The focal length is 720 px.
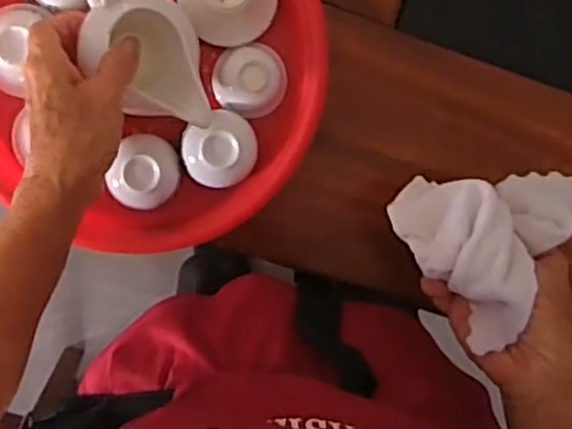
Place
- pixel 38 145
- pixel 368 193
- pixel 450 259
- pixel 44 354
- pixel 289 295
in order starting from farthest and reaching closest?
pixel 44 354, pixel 368 193, pixel 289 295, pixel 450 259, pixel 38 145

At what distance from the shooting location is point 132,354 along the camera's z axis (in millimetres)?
470

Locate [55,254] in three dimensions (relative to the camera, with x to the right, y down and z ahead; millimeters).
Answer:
(-127, 22, 389)

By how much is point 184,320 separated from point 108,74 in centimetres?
16.9

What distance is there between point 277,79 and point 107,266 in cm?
81.2

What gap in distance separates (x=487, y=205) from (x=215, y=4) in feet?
0.703

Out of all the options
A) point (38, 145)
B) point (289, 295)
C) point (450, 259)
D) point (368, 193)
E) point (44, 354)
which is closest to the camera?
point (38, 145)

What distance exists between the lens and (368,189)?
1.784 feet

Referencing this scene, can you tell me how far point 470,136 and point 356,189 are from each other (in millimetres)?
92

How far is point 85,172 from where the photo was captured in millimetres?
382

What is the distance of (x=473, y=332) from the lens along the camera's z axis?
0.445 m

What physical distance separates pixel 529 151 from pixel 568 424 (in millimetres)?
215

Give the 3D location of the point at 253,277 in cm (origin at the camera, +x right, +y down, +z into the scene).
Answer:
(-2.4, 4.6, 52.4)

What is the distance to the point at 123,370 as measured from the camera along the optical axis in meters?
0.469

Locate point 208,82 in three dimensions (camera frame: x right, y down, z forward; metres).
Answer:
(-0.055, -0.094, 0.506)

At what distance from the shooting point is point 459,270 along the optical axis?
426mm

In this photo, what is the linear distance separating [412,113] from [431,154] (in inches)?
1.37

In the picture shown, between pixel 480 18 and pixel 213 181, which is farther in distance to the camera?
pixel 480 18

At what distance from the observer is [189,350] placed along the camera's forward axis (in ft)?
1.467

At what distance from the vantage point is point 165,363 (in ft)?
1.485

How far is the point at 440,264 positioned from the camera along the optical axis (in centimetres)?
43.5

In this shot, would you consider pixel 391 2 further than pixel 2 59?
Yes

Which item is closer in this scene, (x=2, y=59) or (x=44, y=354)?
(x=2, y=59)
